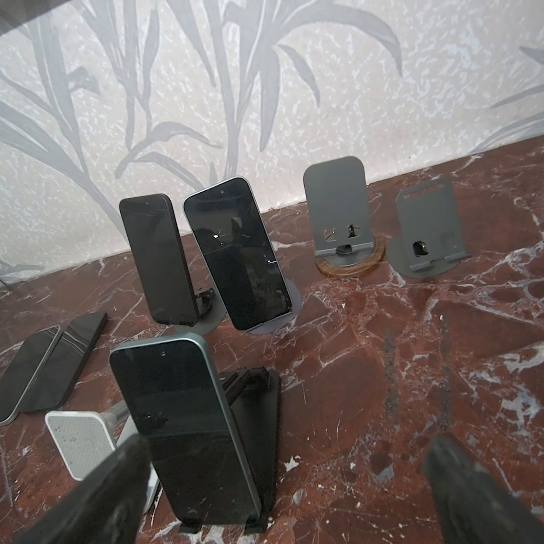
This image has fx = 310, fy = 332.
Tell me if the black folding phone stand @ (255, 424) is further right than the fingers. No
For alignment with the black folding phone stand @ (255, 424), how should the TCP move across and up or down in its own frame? Left 0.024 m, down 0.161 m
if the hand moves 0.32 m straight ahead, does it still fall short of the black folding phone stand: No
